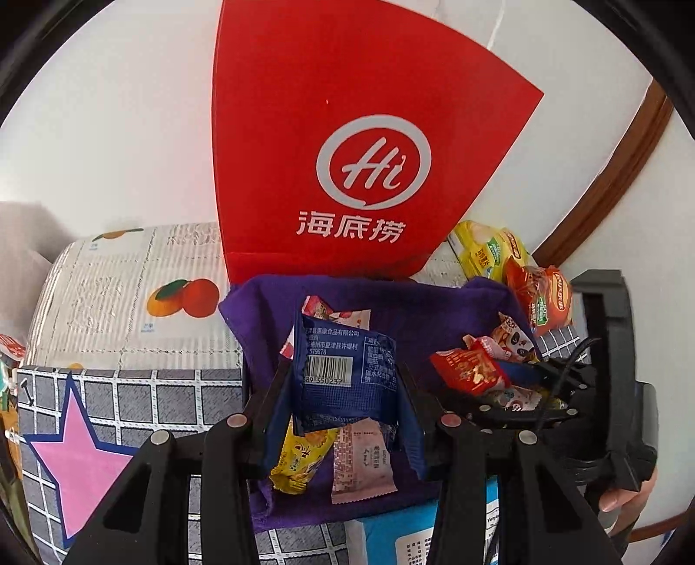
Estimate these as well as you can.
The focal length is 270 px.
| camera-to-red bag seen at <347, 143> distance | 0.153 m |
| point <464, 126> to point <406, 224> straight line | 0.106 m |
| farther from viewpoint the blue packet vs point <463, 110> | Point <463, 110> |
